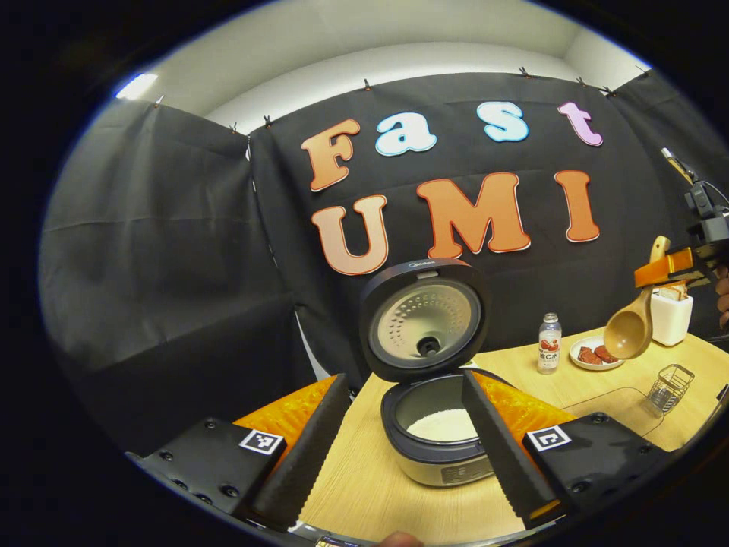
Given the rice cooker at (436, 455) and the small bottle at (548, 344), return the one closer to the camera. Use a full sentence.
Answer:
Comparing the rice cooker at (436, 455) and the small bottle at (548, 344), the smaller distance from the camera belongs to the rice cooker.
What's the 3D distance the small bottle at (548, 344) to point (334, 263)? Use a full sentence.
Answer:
Between the small bottle at (548, 344) and point (334, 263), the distance is 83.6 cm.
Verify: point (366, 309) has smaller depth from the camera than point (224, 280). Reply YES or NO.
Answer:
YES
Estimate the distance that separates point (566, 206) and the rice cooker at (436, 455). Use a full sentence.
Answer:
Going straight from point (566, 206) to the rice cooker at (436, 455) covers 90.2 cm.
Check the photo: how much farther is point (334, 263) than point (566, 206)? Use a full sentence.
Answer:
The depth of point (334, 263) minus the depth of point (566, 206) comes out to 39.5 cm.
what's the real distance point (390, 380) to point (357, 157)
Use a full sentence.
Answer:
The direct distance between point (390, 380) and point (357, 157) works out to 88.0 cm.
